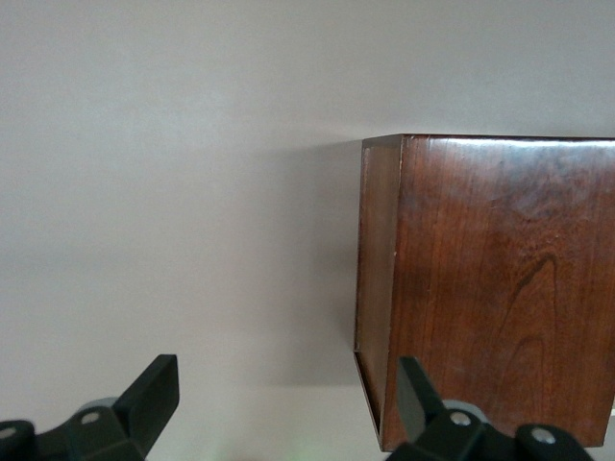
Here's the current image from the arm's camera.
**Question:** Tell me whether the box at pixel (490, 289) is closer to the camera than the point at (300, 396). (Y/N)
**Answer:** Y

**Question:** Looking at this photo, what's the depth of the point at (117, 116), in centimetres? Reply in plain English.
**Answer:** The distance between the lens and the point at (117, 116) is 52.7 cm.

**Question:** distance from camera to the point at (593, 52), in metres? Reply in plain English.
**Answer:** The point at (593, 52) is at a depth of 0.530 m.

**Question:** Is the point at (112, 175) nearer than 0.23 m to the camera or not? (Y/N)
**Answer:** N

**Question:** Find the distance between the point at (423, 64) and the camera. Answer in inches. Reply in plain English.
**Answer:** The point at (423, 64) has a depth from the camera of 20.7 in.

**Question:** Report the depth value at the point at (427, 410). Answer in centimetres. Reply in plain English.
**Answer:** The point at (427, 410) sits 11.4 cm from the camera.

